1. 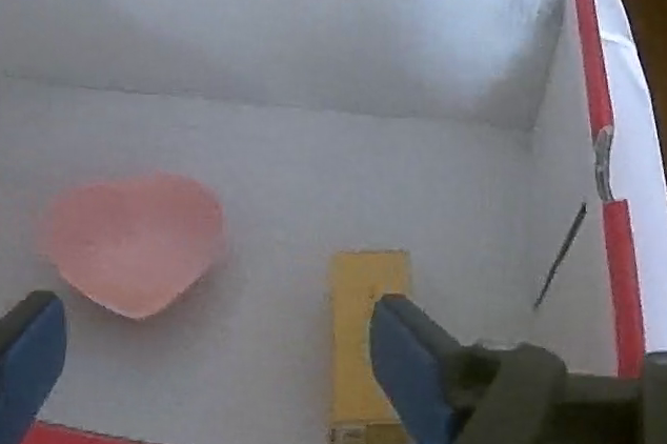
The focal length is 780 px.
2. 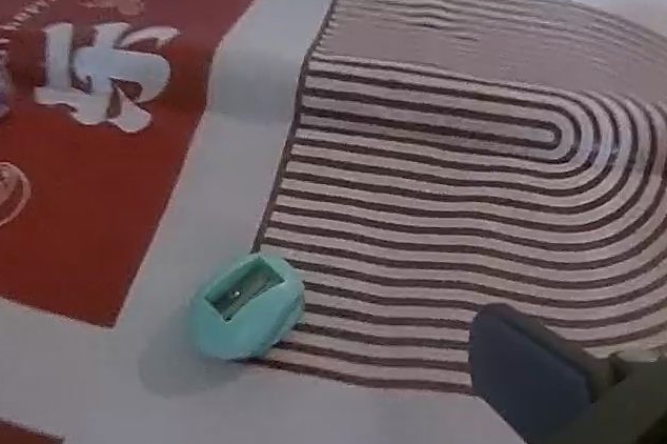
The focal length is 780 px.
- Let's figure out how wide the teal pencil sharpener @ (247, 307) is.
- About 2.8 centimetres, judging by the image.
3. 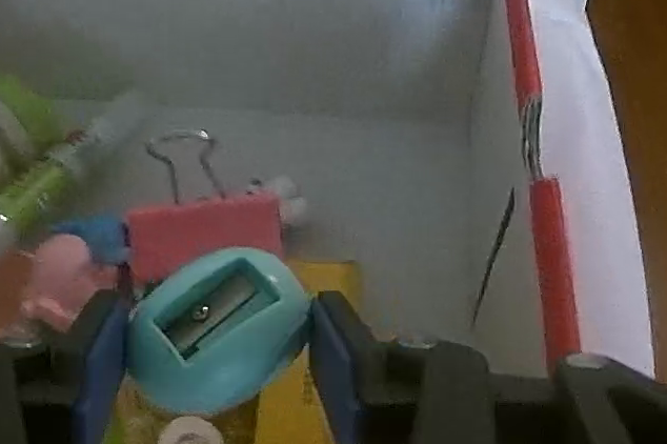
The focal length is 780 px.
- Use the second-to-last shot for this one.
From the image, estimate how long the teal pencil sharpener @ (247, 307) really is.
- It measures roughly 3.9 centimetres.
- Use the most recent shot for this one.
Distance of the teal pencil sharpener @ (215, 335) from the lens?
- Around 13.2 centimetres.
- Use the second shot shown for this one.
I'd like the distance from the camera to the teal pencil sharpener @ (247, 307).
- Depth: 23.2 centimetres.
